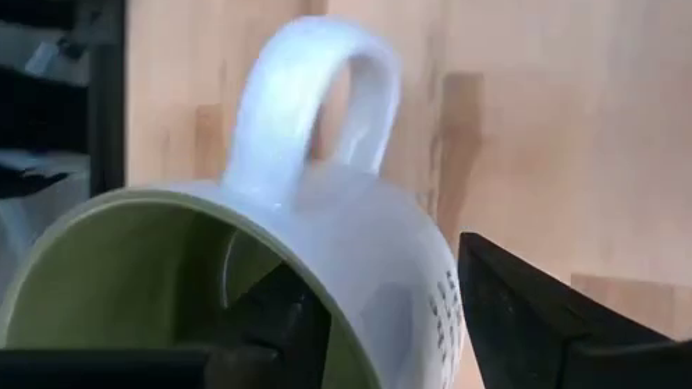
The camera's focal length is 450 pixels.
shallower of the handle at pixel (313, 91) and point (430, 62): the handle at pixel (313, 91)
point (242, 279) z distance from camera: 13.7 centimeters
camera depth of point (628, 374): 5.0 centimeters
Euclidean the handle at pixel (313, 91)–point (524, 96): 8.3 centimeters
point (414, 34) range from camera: 15.2 centimeters
